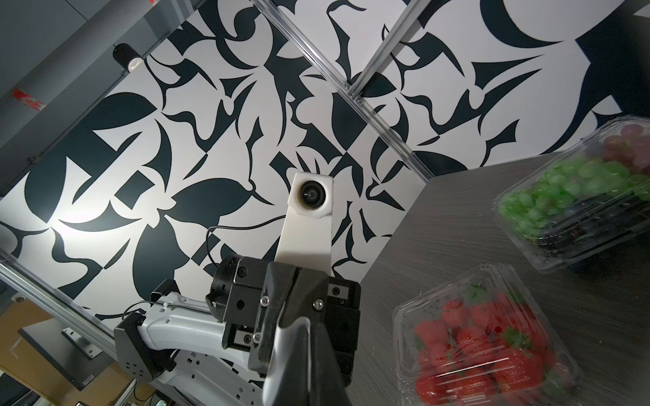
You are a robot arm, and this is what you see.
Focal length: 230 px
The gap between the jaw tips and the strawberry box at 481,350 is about 31.0 cm.
